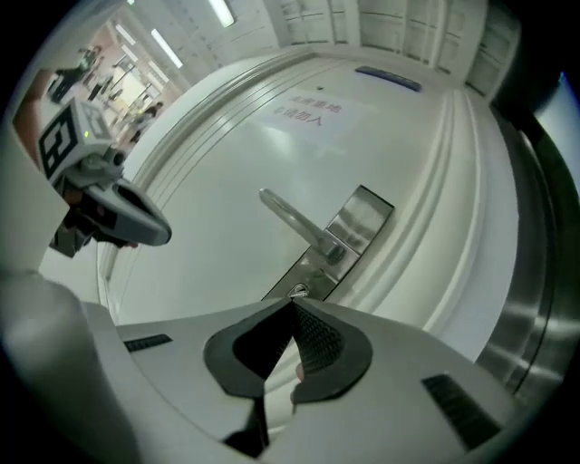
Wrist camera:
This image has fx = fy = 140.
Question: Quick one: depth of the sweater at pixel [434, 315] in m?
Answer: Not in the image.

Question: What's the depth to pixel [227, 169] in m?
Answer: Approximately 0.303 m.

Question: Find a handle. Give the pixel, then the depth in m.
Answer: [295, 221], 0.157 m

Question: Which one's nearer, the keyhole or pixel [398, 126]?
Answer: The keyhole.

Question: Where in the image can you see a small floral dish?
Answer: Not found.

Question: Find the distance between pixel [222, 177] and the camera. (in m)
Answer: Approximately 0.301 m.

